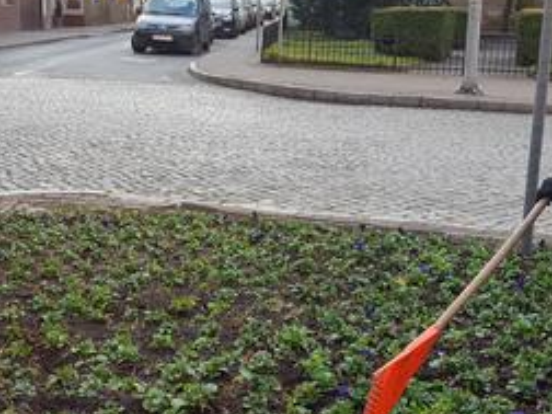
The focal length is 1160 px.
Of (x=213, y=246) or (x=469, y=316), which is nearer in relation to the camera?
(x=469, y=316)

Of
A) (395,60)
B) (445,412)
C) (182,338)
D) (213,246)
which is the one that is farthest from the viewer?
(395,60)

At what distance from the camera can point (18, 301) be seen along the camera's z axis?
5333 millimetres

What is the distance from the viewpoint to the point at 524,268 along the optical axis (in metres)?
6.16

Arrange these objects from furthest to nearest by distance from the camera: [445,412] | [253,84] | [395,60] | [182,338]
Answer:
1. [395,60]
2. [253,84]
3. [182,338]
4. [445,412]

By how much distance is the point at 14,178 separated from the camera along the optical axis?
909 cm

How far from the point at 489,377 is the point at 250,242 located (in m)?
2.41

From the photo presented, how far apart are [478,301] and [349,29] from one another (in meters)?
26.2

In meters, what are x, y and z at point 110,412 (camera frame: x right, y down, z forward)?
(-0.57, 0.71, 3.96)

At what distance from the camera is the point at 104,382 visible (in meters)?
4.29

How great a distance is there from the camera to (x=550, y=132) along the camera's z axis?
1411 cm

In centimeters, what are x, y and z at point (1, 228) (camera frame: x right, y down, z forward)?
(-162, 13, 675)

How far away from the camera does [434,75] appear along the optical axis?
22.4m

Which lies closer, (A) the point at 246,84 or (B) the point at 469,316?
(B) the point at 469,316

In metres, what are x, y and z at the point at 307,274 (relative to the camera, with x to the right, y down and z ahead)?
(0.16, 0.34, 5.93)

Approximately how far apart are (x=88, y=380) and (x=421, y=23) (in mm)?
20898

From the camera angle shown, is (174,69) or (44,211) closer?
(44,211)

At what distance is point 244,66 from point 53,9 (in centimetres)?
2615

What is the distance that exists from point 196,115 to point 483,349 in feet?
33.5

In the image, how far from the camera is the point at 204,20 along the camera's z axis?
98.7ft

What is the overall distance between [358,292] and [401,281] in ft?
0.85

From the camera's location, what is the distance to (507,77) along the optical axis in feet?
75.1

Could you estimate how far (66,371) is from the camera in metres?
4.36
